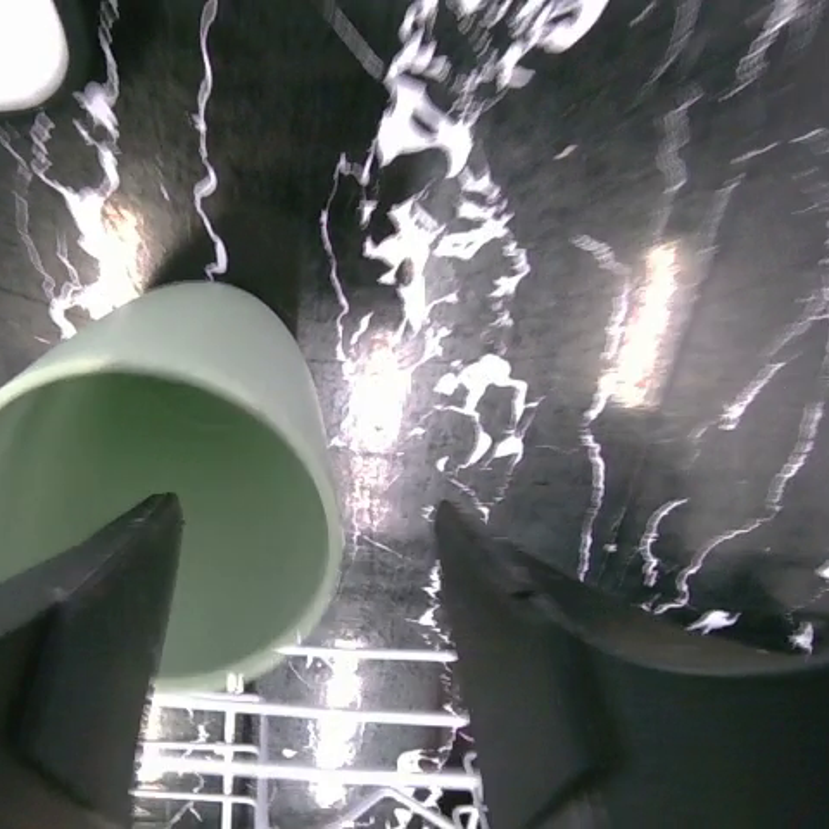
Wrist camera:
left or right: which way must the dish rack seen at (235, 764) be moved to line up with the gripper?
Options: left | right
right
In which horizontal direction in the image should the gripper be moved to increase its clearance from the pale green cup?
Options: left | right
right
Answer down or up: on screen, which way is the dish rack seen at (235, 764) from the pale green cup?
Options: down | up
down
